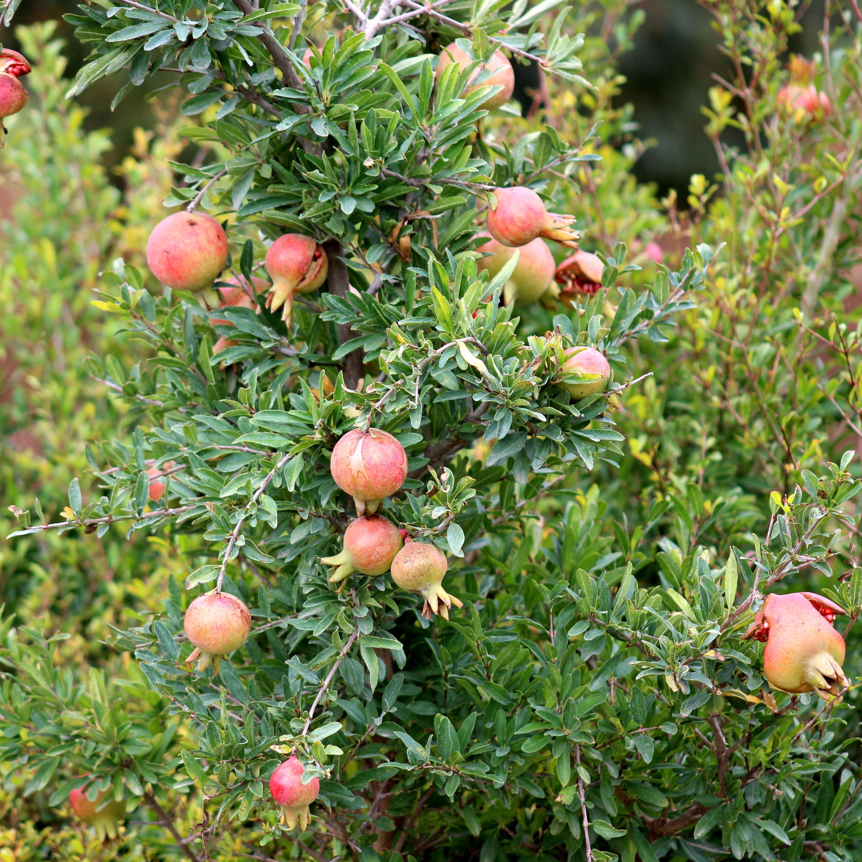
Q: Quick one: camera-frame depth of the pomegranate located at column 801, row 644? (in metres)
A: roughly 1.167 metres
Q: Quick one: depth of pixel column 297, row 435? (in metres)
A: roughly 1.246 metres
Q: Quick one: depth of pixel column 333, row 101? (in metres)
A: roughly 1.283 metres
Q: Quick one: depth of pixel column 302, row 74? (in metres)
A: roughly 1.255 metres
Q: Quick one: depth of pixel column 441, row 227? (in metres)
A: roughly 1.359 metres
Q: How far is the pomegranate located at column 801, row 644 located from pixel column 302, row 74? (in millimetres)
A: roughly 599 millimetres
